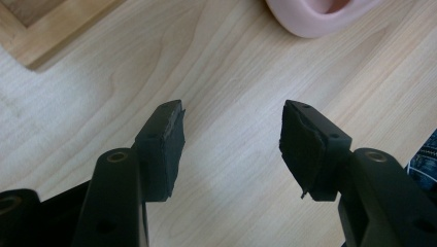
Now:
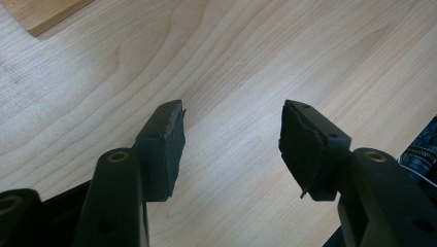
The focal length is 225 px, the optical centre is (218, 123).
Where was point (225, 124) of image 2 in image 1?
[222, 140]
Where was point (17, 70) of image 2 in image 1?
[18, 104]
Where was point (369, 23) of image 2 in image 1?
[368, 25]
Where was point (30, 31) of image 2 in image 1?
[27, 66]
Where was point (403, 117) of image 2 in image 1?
[411, 120]
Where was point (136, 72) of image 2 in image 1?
[131, 96]
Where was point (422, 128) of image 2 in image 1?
[433, 129]
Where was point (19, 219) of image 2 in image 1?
on the gripper
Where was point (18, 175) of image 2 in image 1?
hidden
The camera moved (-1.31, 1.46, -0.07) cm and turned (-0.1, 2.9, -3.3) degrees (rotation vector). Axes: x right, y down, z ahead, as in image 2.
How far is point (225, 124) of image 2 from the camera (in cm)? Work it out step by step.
Same point in image 1: (222, 140)
Lens distortion: small
With the camera's turn undone = (222, 140) rotated by (0.1, -2.9, 3.3) degrees = (210, 139)
Parallax in x = 210 − 225 = -15 px
Pixels from centre = 210 − 218 = -8 px
Depth = (focal length × move right − pixels from centre × move ahead) ÷ parallax = (225 × (-1.31) − (-8) × (-0.07)) ÷ (-15) = (-294.75 − 0.56) ÷ (-15) = -295.31 ÷ (-15) = 19.7 cm
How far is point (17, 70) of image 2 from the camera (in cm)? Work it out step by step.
Same point in image 1: (18, 104)
Lens distortion: small
With the camera's turn undone = (18, 104) rotated by (0.1, -2.9, 3.3) degrees = (-2, 90)
Parallax in y = 90 − 70 = 20 px
Pixels from centre = 90 − 123 = -33 px
Depth = (focal length × move down − pixels from centre × move ahead) ÷ parallax = (225 × 1.46 − (-33) × (-0.07)) ÷ 20 = (328.5 − 2.31) ÷ 20 = 326.19 ÷ 20 = 16.3 cm
